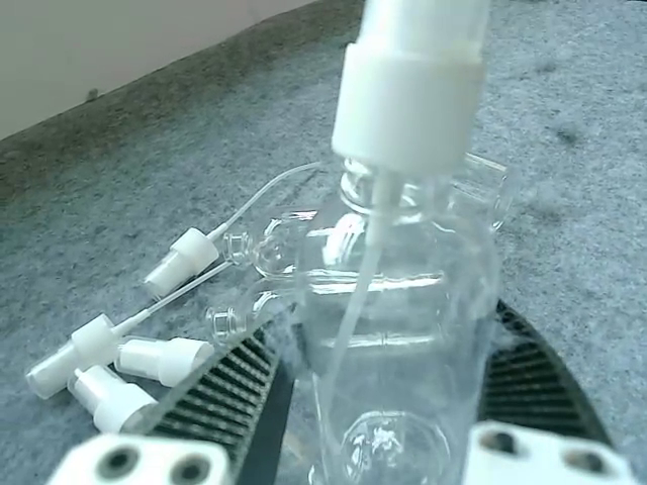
camera to the spot at pixel x=291, y=124 longer than camera to the bottle at x=404, y=333? Yes or no? Answer: Yes.
depth of the spot at pixel x=314, y=65 Answer: Around 17.4 inches.
which one closer to camera, the spot at pixel x=441, y=336 or the spot at pixel x=225, y=210? Answer: The spot at pixel x=441, y=336.
What depth does the camera see the spot at pixel x=524, y=374 at? Answer: Around 3.7 inches.
what depth is the spot at pixel x=371, y=351 at Answer: Around 4.5 inches.
For this image, is the spot at pixel x=75, y=89 less than 9 inches away from the camera? Yes or no? Answer: No.
